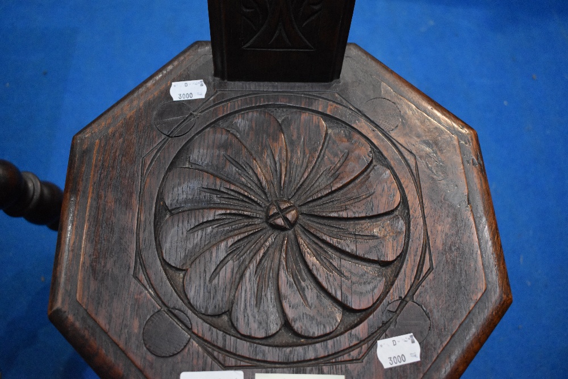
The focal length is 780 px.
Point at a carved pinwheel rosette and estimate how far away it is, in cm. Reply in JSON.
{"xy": [283, 228], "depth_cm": 56.5}
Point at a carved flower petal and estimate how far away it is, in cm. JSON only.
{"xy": [201, 233], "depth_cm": 56.2}
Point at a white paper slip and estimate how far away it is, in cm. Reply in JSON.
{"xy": [398, 350], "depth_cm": 52.3}
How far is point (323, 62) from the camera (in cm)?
60.5
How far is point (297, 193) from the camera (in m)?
0.582
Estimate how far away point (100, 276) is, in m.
0.539
